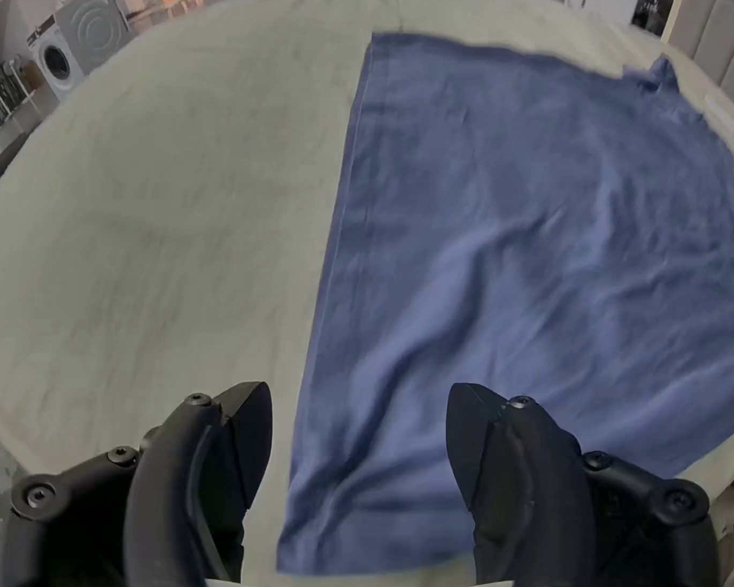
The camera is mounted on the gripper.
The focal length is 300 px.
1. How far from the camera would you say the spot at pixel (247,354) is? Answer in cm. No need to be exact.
17 cm.
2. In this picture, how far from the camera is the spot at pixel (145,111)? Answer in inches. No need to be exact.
11 in.
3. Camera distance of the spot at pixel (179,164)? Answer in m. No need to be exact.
0.23 m.
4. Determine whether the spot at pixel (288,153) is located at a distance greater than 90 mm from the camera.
Yes.
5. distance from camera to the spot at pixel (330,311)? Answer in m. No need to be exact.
0.17 m.
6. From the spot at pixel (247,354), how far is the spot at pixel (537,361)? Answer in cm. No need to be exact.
16 cm.
